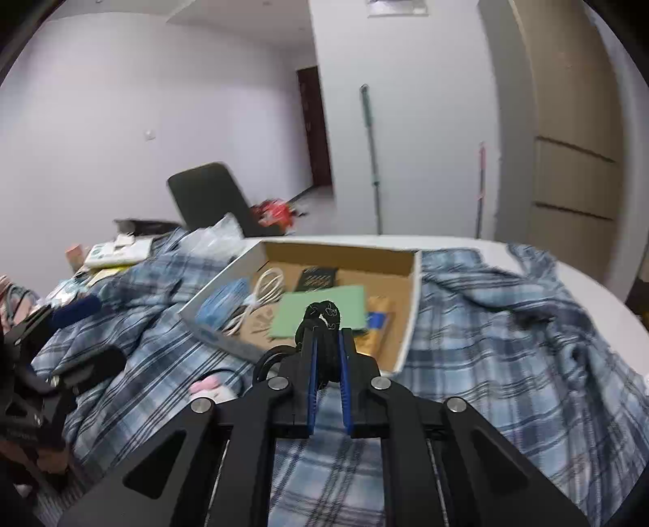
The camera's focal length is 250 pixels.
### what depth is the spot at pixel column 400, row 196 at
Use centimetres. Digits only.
127.3

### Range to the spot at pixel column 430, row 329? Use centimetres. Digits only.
24.1

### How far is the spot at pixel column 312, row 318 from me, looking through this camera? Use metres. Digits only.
0.127

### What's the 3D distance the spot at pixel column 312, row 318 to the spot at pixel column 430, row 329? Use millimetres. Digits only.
168

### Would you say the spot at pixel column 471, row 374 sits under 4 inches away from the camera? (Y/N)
N

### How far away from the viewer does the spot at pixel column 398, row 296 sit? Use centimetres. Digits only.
28.8

